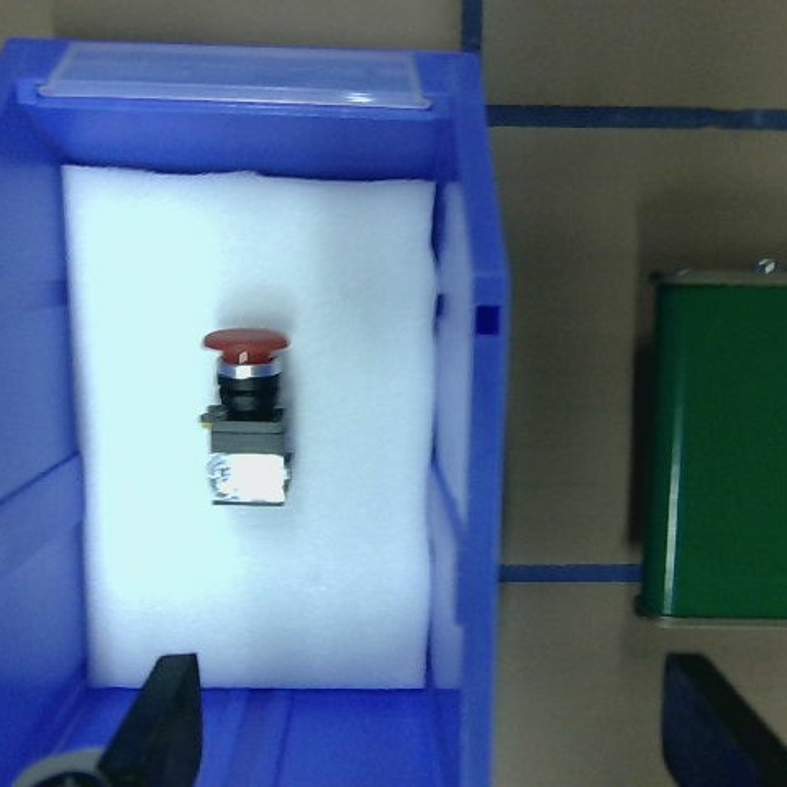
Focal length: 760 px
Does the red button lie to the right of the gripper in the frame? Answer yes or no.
No.
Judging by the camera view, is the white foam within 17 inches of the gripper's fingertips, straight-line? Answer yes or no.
Yes.
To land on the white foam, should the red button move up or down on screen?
Down.
